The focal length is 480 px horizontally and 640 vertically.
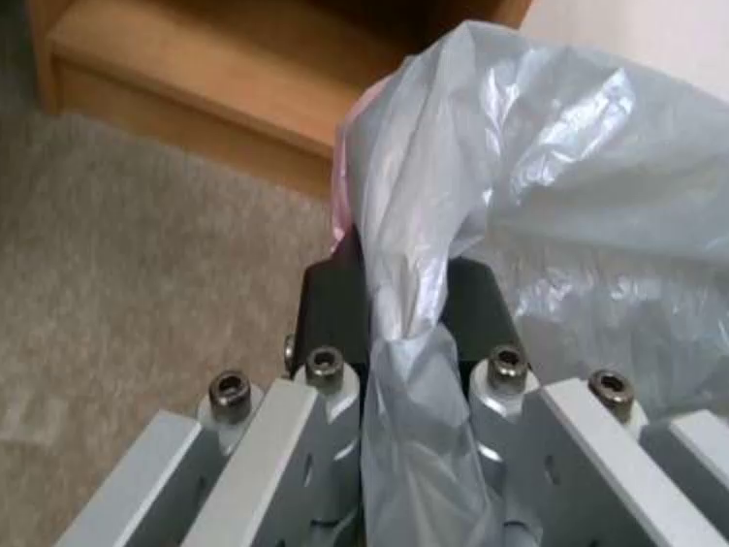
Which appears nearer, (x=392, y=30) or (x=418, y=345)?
(x=418, y=345)

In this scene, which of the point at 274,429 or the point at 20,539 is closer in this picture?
the point at 274,429

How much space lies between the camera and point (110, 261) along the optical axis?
39.0 cm

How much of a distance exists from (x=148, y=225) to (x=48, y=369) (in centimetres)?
12.1

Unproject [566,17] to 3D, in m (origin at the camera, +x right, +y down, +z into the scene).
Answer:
(0.301, -0.286, 0.709)

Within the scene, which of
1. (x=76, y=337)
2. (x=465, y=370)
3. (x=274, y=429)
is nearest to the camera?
(x=274, y=429)

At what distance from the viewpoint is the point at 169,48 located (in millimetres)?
444

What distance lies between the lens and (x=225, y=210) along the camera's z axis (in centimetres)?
45.0

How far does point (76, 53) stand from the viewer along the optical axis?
1.340 ft

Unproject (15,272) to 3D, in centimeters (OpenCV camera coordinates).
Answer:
(-27.3, -0.1, 35.9)

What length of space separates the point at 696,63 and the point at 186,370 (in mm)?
814

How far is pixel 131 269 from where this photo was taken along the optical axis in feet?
1.290

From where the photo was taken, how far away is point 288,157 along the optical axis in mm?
465

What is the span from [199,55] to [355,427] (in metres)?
0.430

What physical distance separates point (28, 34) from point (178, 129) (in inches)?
7.32

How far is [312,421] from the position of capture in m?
0.086

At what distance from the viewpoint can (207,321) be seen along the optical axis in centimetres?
39.5

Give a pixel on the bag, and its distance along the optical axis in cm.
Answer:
[424, 285], 10.5 cm
